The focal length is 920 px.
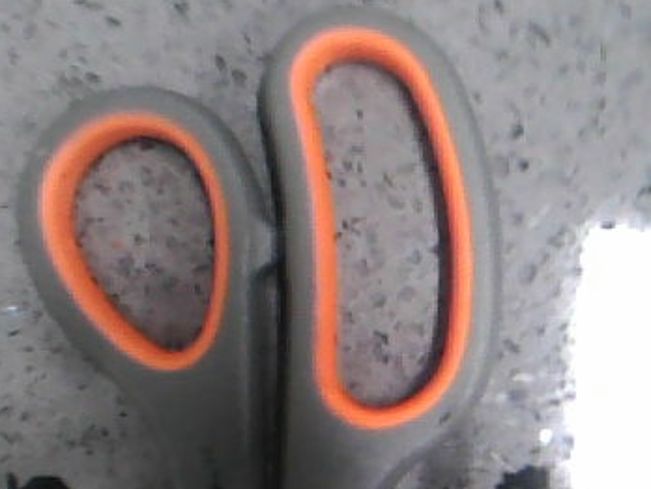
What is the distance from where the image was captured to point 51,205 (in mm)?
150

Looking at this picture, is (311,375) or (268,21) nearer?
(311,375)

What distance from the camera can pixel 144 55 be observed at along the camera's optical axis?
0.16 meters

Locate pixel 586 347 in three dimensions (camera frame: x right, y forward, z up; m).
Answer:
(0.041, 0.149, -0.016)

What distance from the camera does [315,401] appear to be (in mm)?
140

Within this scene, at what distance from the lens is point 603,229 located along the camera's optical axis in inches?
5.96

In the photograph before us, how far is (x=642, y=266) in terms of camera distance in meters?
0.15

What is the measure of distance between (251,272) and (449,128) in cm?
3.8

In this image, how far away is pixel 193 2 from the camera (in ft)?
0.53

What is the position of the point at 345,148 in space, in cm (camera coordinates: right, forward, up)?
(0.3, 15.7, 1.6)

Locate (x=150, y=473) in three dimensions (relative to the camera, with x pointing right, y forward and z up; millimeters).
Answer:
(-29, 152, -38)

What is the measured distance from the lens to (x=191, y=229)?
0.16m

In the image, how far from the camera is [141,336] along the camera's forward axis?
149 mm

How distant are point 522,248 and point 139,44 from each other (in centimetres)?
7.5

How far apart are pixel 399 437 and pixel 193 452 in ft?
0.10

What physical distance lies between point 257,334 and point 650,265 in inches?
2.49

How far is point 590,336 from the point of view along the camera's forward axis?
14.9cm

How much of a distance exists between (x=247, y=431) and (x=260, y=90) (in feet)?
0.19
